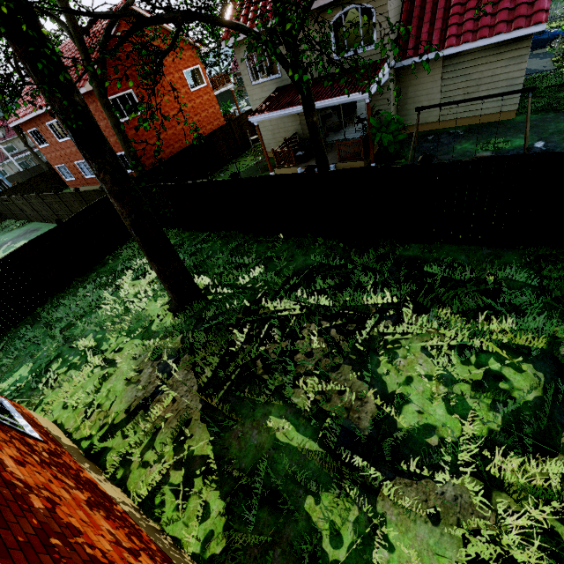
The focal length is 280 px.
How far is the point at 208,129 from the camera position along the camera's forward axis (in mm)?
24391

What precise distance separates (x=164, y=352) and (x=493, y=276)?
28.6 ft

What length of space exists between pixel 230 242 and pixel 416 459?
9.12 metres

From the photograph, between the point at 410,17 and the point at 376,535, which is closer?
the point at 376,535

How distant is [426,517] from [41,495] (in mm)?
4878

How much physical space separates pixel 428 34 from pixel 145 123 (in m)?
13.7

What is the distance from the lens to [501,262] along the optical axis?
689 cm

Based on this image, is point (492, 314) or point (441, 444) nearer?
point (441, 444)

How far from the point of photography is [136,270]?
12.2m

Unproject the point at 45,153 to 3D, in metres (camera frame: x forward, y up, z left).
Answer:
(25.14, 11.43, 21.09)

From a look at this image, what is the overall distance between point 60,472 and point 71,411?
12.8 ft

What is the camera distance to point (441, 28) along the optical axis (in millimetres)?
11953

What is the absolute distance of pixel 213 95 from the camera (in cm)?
2438

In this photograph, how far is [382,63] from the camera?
1216cm

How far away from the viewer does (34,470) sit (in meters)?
3.64

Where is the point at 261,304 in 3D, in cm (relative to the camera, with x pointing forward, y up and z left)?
(834, -66, 61)

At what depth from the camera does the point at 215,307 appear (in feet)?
28.9

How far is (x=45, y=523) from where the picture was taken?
2627 mm

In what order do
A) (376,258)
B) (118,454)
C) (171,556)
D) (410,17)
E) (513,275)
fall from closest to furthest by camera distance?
(171,556), (118,454), (513,275), (376,258), (410,17)

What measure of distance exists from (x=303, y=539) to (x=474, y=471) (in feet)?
8.99

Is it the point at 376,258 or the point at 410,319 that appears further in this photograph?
the point at 376,258

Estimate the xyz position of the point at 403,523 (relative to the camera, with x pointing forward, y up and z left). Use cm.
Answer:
(401, -344, -172)

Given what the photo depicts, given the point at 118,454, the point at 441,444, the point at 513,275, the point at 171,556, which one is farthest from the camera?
the point at 513,275
